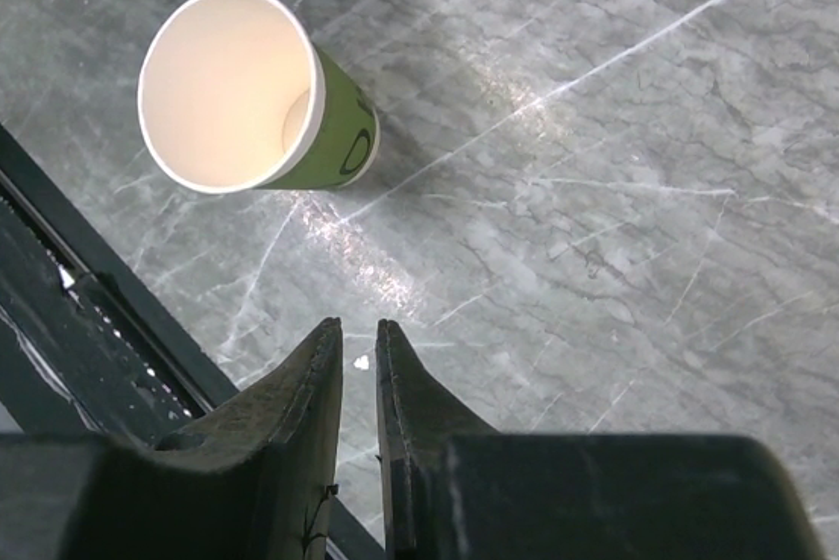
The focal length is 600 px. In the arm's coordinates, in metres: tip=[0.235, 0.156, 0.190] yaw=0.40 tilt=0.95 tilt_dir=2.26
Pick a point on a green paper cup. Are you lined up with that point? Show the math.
Green paper cup: at (249, 108)
Spot straight below the gripper: (500, 299)
Error right in the picture ≈ -0.120 m
Error up in the picture ≈ 0.099 m
Picture right, in the arm's axes = (cos(yaw), sin(yaw)) = (cos(0.40), sin(0.40)) = (0.921, 0.389)
Picture up, in the arm's axes = (-sin(yaw), cos(yaw)) = (-0.389, 0.921)
Move = error right * picture right + error up * picture up = -0.120 * (0.921, 0.389) + 0.099 * (-0.389, 0.921) = (-0.149, 0.044) m
New position = tip + move = (0.235, 0.156) + (-0.149, 0.044) = (0.086, 0.200) m
Distance to move = sqrt((-0.149)^2 + 0.044^2) = 0.155 m
Lined up (within 0.02 m)? 0.155 >= 0.02, so no
